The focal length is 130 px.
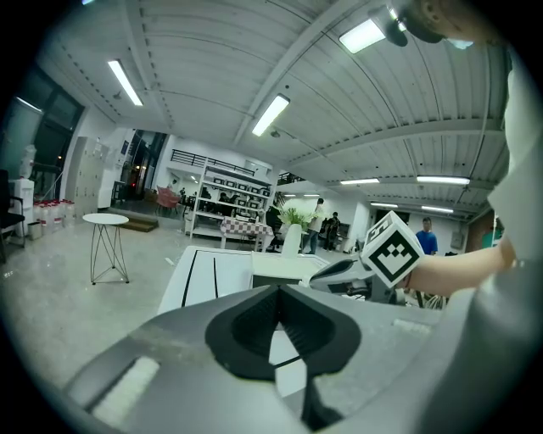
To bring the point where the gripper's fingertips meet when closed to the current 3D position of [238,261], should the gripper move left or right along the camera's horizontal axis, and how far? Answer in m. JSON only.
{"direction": "left", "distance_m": 0.152}

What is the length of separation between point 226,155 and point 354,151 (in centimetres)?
431.6

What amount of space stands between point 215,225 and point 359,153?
439.7cm

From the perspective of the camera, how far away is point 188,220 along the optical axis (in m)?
2.869

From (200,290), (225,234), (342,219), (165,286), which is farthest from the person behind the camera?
(342,219)

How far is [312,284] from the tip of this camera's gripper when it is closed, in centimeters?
18.4

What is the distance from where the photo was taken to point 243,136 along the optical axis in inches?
114.92

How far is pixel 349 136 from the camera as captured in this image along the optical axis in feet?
6.621

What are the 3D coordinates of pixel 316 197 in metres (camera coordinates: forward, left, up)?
(4.989, -1.721, 0.847)

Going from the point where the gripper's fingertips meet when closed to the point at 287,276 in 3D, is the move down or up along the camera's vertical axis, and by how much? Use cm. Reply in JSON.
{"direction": "down", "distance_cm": 10.9}

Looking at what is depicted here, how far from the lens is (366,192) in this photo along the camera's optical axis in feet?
13.806

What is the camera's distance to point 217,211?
3.766 meters

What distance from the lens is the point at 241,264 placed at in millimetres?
487

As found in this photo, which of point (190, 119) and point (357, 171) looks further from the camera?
point (357, 171)

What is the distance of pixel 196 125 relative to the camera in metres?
2.574

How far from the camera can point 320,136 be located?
2325mm

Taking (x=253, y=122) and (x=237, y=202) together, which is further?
(x=237, y=202)

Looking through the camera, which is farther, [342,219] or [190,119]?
[342,219]

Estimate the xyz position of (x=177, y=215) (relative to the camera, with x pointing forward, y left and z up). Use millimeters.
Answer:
(4142, 3577, 84)

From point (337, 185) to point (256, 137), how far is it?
3.094 meters

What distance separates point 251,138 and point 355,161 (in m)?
2.765

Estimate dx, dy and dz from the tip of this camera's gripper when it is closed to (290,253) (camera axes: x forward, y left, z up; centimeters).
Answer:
(43.6, -6.7, -10.4)

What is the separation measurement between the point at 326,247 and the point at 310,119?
4159 mm

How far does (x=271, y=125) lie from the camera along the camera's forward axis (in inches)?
91.36

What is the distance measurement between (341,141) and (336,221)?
9.658ft

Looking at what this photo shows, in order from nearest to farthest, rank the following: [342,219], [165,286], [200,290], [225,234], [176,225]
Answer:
[200,290]
[165,286]
[225,234]
[176,225]
[342,219]

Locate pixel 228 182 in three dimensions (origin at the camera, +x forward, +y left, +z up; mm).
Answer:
(3110, 1144, 906)
